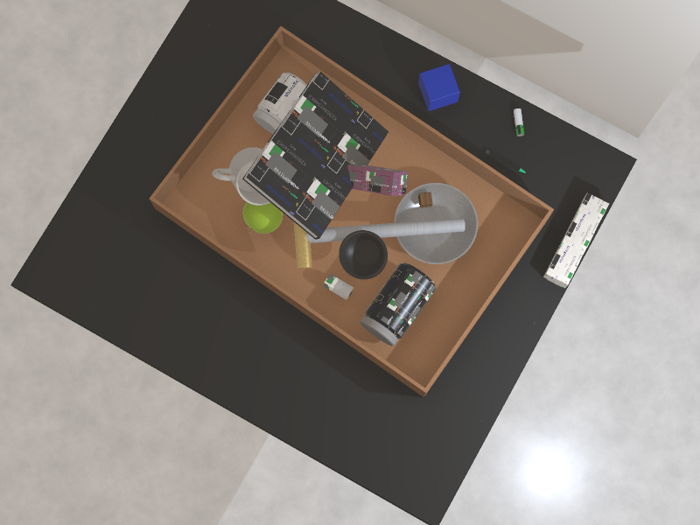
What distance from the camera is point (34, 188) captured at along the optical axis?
10.089 feet

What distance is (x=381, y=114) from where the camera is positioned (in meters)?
2.456

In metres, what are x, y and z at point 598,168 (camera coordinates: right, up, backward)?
(0.458, 0.174, -2.436)

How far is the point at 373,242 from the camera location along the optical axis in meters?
2.339

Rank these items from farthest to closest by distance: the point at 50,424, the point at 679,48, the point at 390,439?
the point at 50,424 → the point at 679,48 → the point at 390,439

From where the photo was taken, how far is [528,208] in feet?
7.920

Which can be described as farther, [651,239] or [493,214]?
[651,239]

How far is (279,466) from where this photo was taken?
294.2 centimetres

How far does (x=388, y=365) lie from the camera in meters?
2.287

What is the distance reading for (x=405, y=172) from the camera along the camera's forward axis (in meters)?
2.316

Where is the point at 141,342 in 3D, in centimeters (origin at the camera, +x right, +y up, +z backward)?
(-37.5, -14.4, -237.3)

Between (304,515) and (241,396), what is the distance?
65.9cm

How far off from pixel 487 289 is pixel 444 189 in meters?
0.198

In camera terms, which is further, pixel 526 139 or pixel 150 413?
pixel 150 413

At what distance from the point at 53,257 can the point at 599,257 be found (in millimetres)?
1282

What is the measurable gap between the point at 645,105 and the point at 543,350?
1.941 ft

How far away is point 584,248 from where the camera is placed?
236.6 cm
